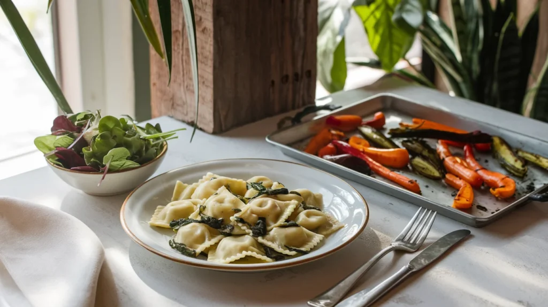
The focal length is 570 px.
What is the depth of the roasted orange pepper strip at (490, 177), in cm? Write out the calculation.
Edge pixels: (463, 151), (515, 192)
True size ~ 12.9 cm
Size in pixels = sqrt((515 - 463)**2 + (192 - 151)**2) = 66 px
Distance = focal length * true size / size in pixels = 570 * 12.9 / 66 = 111.4 cm
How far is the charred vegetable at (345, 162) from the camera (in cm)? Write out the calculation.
Edge pixels: (324, 155), (371, 173)
True size ~ 10.1 cm
Size in pixels = sqrt((371 - 324)**2 + (173 - 155)**2) = 50 px
Distance = focal length * true size / size in pixels = 570 * 10.1 / 50 = 115.1 cm
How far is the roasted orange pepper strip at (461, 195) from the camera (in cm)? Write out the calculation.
Edge pixels: (451, 174), (462, 210)
True size ~ 7.0 cm
Size in pixels = sqrt((462 - 451)**2 + (210 - 174)**2) = 38 px
Distance = focal length * true size / size in pixels = 570 * 7.0 / 38 = 105.0 cm
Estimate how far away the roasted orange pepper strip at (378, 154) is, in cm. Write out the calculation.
Edge pixels: (348, 143), (409, 159)
True size ~ 13.3 cm
Size in pixels = sqrt((409 - 348)**2 + (159 - 143)**2) = 63 px
Distance = focal length * true size / size in pixels = 570 * 13.3 / 63 = 120.3 cm
